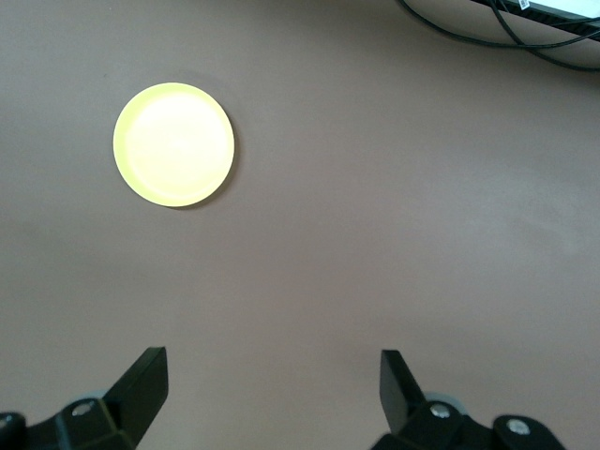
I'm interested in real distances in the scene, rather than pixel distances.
The spot at (316, 29) and the spot at (449, 119) sit about 245 mm from each other.
The spot at (446, 22) and the spot at (21, 322) sit about 823 mm from each other.
The spot at (472, 279) and the spot at (427, 157) sit about 205 mm from each other.
The range from the camera to the spot at (472, 279) is 567 mm.
The estimated depth of the spot at (316, 29) from the camera is 548 mm.
The estimated depth of the spot at (21, 322) from the camera is 586 mm.
